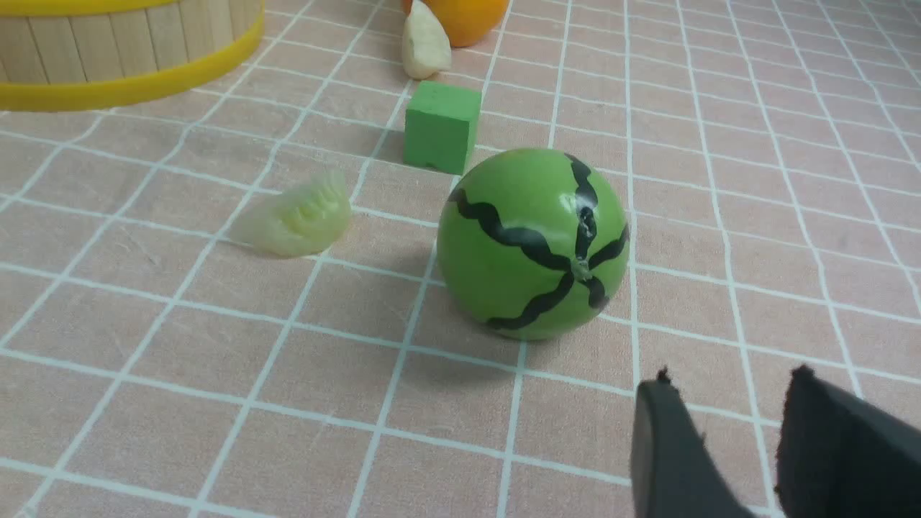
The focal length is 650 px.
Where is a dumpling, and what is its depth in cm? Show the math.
Position in the image: (298, 216)
Endpoints: (246, 247), (349, 199)
Apparent size = √((349 − 246)² + (247 − 199)²) = 114 px
Real size ≈ 5.2 cm
Distance = focal length × real size ÷ apparent size = 650 × 5.2 ÷ 114 = 29.6 cm
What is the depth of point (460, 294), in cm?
25.3
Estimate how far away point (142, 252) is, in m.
0.29
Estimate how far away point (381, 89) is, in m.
0.42
